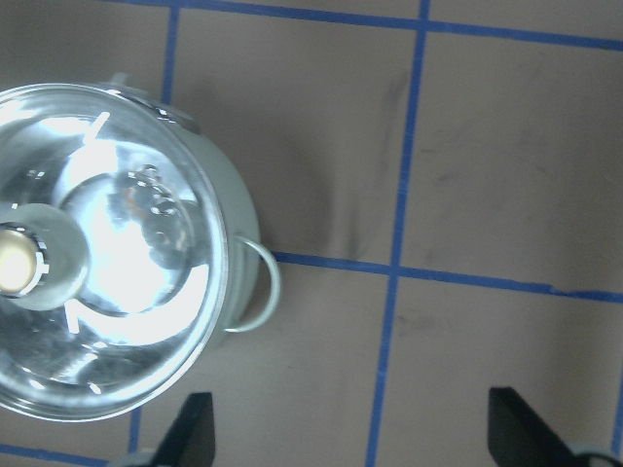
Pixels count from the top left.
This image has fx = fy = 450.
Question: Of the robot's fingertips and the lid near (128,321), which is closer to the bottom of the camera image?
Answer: the robot's fingertips

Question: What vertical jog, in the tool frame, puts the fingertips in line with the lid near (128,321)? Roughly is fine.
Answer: 4 centimetres down

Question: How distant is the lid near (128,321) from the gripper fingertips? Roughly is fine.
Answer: 28 centimetres

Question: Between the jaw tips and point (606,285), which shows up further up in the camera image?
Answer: point (606,285)

